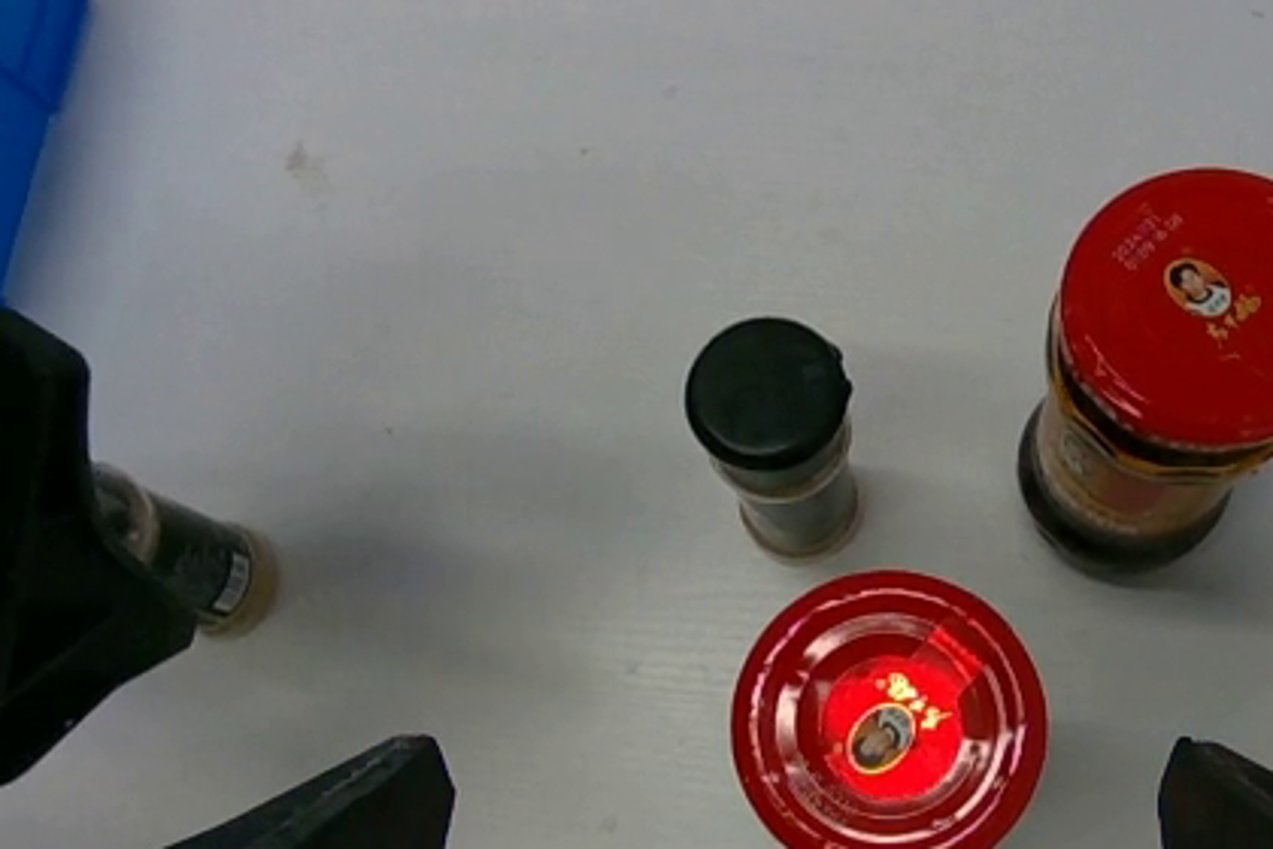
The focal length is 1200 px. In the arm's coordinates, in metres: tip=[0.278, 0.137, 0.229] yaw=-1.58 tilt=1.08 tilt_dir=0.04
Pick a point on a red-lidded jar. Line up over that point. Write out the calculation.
Red-lidded jar: at (889, 726)
Spot straight below the gripper: (847, 802)
Error right in the picture ~ 0.009 m
Error up in the picture ~ 0.016 m
Picture right, in the arm's axes = (cos(yaw), sin(yaw)) = (cos(-1.58), sin(-1.58)) = (-0.009, -1.000)
Picture up, in the arm's axes = (-sin(yaw), cos(yaw)) = (1.000, -0.009)
Move = error right * picture right + error up * picture up = 0.009 * (-0.009, -1.000) + 0.016 * (1.000, -0.009) = (0.016, -0.009) m
Goal = tip + move = (0.278, 0.137) + (0.016, -0.009) = (0.294, 0.128) m
Length of the move = sqrt(0.016**2 + (-0.009)**2) = 0.018 m
Lined up before the move (within 0.02 m)? 0.018 < 0.02, so yes
